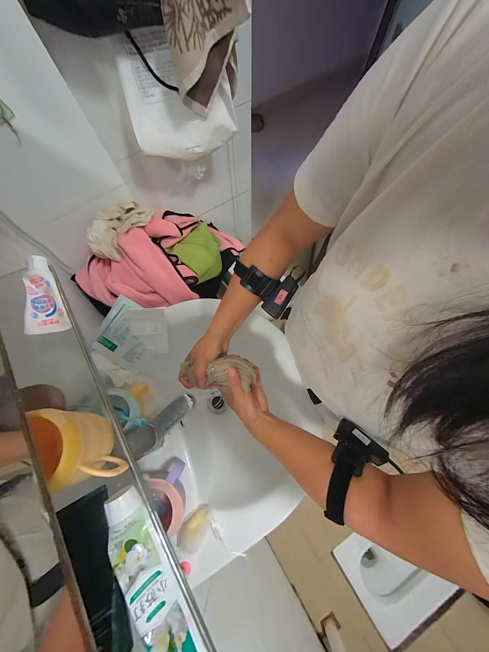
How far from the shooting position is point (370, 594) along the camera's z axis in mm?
1049

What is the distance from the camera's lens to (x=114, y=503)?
9.24 inches

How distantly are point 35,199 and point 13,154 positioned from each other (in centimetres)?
8.4

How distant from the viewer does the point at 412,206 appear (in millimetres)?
172

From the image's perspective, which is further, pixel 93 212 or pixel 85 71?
pixel 93 212

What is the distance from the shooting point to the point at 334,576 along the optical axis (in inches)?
40.82

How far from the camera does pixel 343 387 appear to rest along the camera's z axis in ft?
0.95

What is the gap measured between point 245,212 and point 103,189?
560mm

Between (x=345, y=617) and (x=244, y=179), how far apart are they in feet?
6.10

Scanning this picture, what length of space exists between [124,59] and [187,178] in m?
0.28

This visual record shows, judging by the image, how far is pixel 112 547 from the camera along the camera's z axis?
22.8cm

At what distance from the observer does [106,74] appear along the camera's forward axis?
0.43 metres

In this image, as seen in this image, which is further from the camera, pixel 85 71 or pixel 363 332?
pixel 85 71

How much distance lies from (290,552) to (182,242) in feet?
4.89

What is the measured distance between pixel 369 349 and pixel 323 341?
0.09 metres

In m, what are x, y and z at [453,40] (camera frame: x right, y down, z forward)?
(0.128, -0.175, 0.137)

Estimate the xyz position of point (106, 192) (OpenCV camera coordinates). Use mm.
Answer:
(-335, -325, 542)

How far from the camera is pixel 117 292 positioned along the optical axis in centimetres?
60.0

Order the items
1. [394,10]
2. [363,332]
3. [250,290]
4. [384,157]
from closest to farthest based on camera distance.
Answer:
1. [384,157]
2. [363,332]
3. [250,290]
4. [394,10]

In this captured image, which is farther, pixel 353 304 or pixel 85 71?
pixel 85 71

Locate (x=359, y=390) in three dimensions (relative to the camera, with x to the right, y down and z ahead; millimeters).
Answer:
(133, 74, 258)

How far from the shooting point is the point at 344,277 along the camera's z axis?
9.45 inches

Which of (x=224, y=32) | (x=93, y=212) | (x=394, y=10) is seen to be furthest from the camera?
(x=394, y=10)
